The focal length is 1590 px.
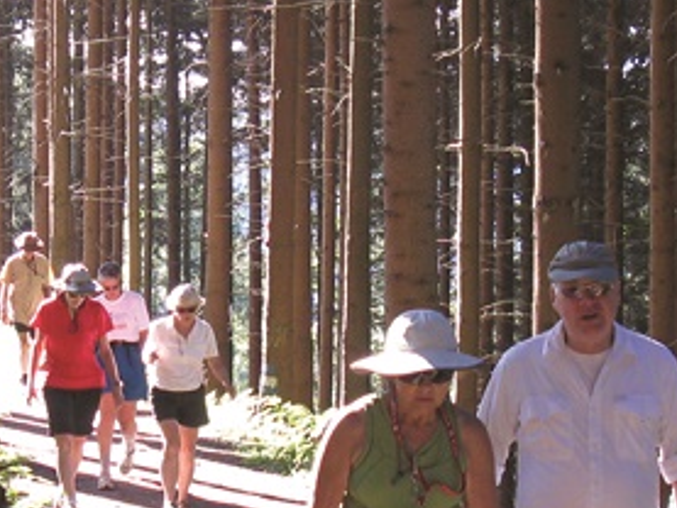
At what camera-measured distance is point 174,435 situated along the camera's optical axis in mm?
14024

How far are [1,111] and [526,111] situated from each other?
16.3 metres

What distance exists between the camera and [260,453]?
19761 mm

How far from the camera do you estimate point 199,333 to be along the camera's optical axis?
1411 cm

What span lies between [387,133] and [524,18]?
16.7 metres

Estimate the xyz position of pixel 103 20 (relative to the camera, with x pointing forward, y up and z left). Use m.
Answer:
(34.88, 5.05, 5.11)

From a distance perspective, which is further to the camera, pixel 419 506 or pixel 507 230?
pixel 507 230

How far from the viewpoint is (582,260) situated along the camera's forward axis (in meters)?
5.69

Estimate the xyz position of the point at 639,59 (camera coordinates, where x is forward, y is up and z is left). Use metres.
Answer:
(27.11, 3.24, -5.05)

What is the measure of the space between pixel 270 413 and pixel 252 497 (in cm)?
527

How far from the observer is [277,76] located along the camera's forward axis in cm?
2301

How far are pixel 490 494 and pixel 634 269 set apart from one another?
2356cm

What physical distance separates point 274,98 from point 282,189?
137cm

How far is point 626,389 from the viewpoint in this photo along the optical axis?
18.6ft

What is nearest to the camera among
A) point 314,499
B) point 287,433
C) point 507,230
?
point 314,499

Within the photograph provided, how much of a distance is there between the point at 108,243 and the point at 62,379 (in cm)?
2753

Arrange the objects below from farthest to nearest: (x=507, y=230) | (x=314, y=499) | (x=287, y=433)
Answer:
(x=507, y=230), (x=287, y=433), (x=314, y=499)

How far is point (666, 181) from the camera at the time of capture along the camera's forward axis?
17.7m

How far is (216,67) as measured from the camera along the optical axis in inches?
1016

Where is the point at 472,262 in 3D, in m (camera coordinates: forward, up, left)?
(19.29, -0.11, -1.62)

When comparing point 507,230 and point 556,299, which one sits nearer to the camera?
point 556,299

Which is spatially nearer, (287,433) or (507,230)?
(287,433)

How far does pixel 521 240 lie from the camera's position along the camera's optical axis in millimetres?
30400
